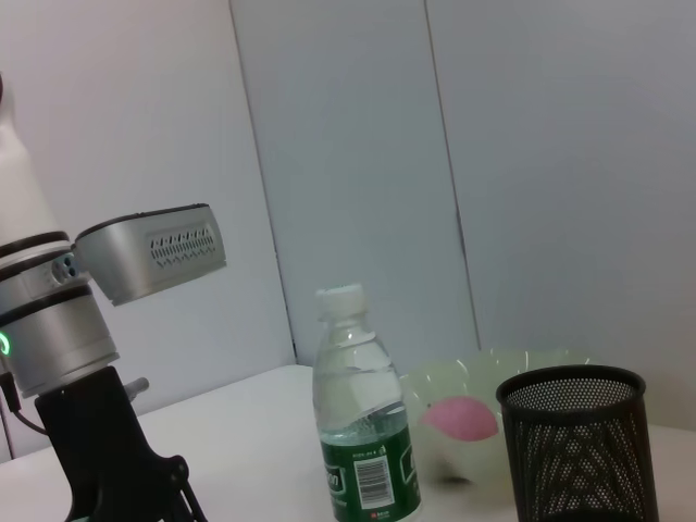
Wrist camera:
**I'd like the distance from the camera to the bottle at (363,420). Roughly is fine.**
Roughly 41cm from the viewpoint.

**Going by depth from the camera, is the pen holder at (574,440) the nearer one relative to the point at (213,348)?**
Yes.

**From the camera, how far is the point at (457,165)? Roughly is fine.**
Approximately 67cm.

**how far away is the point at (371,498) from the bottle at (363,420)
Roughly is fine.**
About 5cm.

